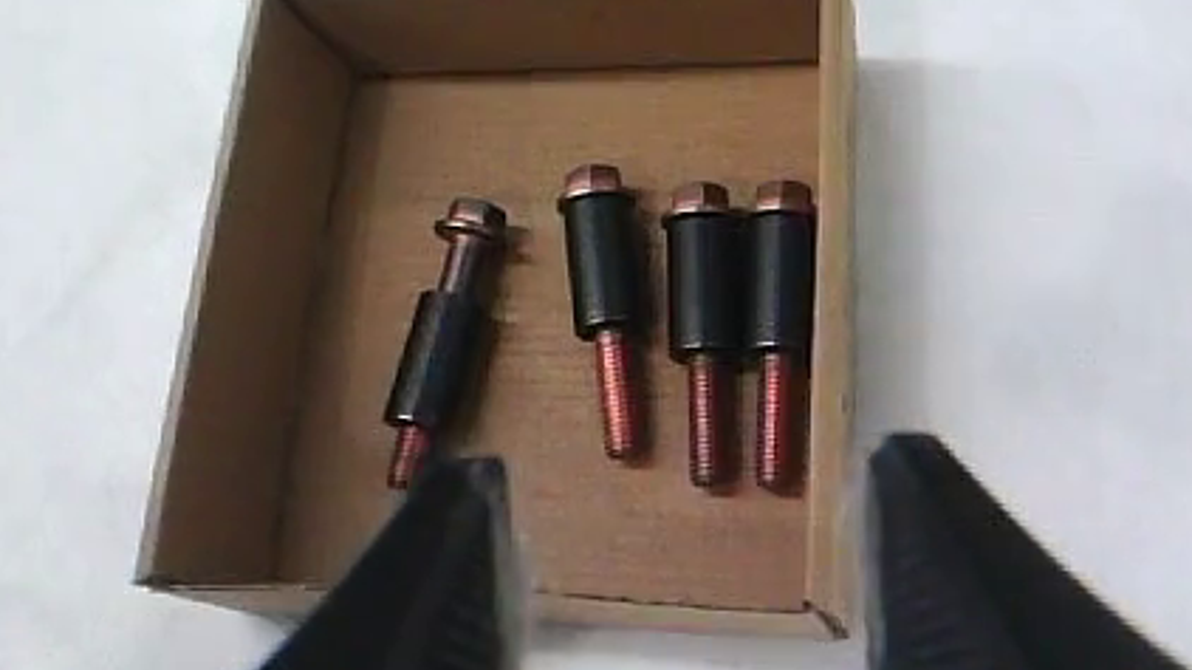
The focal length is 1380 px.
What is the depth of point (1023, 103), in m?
0.369
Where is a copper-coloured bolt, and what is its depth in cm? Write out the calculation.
Pixel: (475, 230)
Edges: (402, 486), (482, 198)
Size in pixels = sqrt((482 - 402)^2 + (486 - 198)^2) = 299 px
True size ≈ 7.9 cm
Depth = focal length * true size / size in pixels = 1380 * 7.9 / 299 = 36.5 cm
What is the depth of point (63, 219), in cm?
41.1
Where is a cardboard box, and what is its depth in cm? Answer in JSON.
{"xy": [394, 97], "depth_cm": 40.7}
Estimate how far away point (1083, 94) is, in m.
0.366
